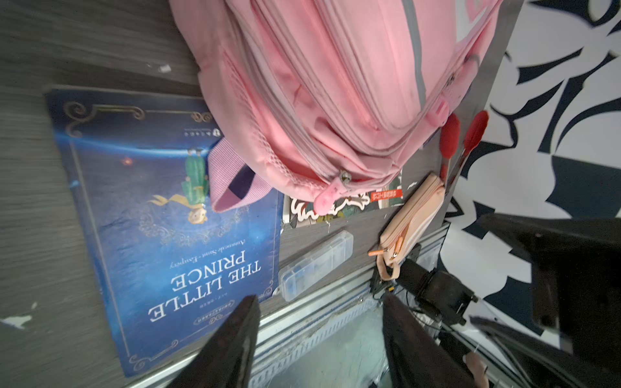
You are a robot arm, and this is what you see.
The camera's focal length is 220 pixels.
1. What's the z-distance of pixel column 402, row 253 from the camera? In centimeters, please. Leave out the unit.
43.7
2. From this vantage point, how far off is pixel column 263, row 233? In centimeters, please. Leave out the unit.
22.6
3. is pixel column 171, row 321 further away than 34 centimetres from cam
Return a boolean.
false
